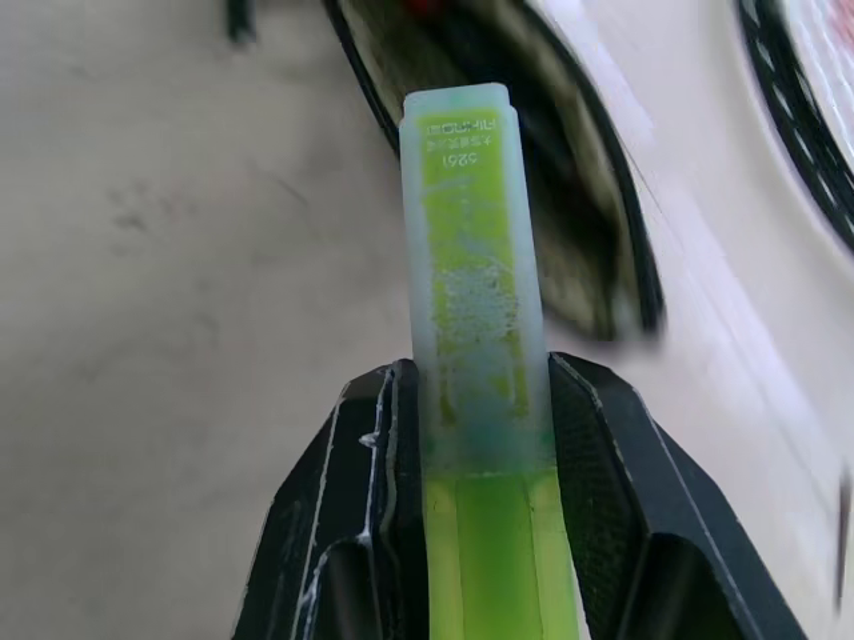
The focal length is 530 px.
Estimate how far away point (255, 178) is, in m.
0.147
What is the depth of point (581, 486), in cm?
7.5
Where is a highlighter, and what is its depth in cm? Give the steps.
Pixel: (470, 280)
Opposite edges: (418, 368), (547, 360)
Size in pixels = √((547 − 418)² + (368 − 360)²) = 129 px
Actual size ≈ 2.3 cm
Depth = focal length × actual size / size in pixels = 530 × 2.3 / 129 = 9.4 cm
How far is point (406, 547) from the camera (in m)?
0.060
